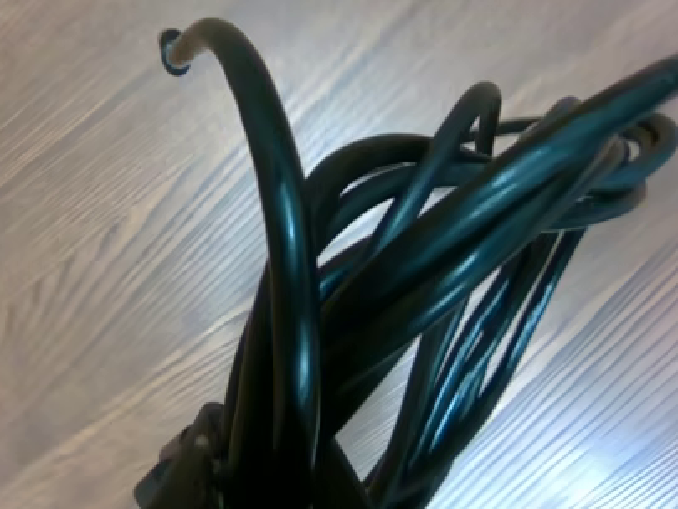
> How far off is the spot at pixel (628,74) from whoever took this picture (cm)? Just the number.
46.0
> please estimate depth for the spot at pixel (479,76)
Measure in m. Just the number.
0.459
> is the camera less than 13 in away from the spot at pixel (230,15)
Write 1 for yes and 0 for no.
0
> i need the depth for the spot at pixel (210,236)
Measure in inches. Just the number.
17.7
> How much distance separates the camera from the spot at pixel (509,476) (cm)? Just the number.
44.4
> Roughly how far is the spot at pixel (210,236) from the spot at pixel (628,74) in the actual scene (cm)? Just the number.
36.4
